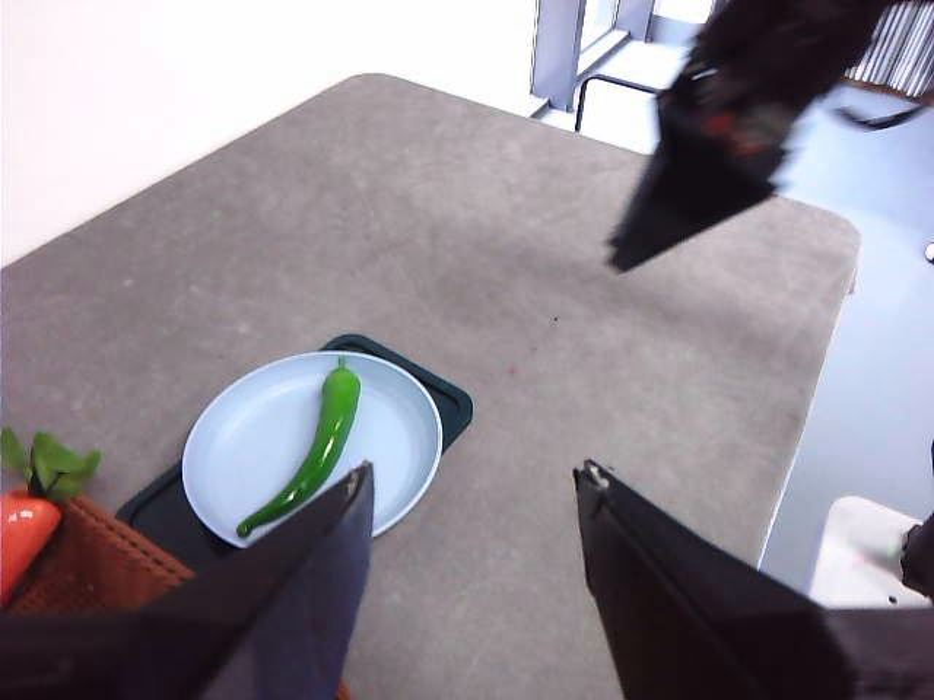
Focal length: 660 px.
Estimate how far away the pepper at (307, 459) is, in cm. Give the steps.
Real size: about 14.5 cm
Edge pixels: (271, 521), (357, 377)
Apparent size = sqrt((357 - 271)^2 + (521 - 377)^2) = 168 px
Depth = focal length * real size / apparent size = 660 * 14.5 / 168 = 57.0 cm
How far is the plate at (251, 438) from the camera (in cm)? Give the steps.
Real size: about 20.5 cm
Edge pixels: (182, 457), (441, 436)
Apparent size = sqrt((441 - 182)^2 + (457 - 436)^2) = 260 px
Depth = focal length * real size / apparent size = 660 * 20.5 / 260 = 52.0 cm
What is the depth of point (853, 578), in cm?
49.2
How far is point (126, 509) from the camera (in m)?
0.51
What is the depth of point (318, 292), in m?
0.70
